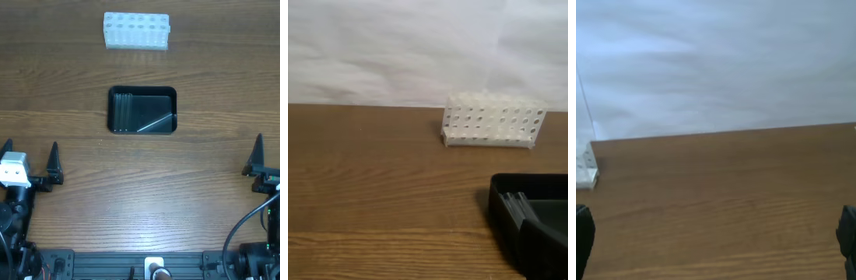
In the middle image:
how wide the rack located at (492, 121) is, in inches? It's about 4.0 in across.
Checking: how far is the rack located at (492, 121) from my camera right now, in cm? It's about 46.9 cm away.
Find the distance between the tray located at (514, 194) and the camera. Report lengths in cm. 35.9 cm, roughly.
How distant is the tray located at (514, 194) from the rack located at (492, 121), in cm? I'd say 15.9 cm.
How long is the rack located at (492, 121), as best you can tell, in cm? I'd say 18.7 cm.
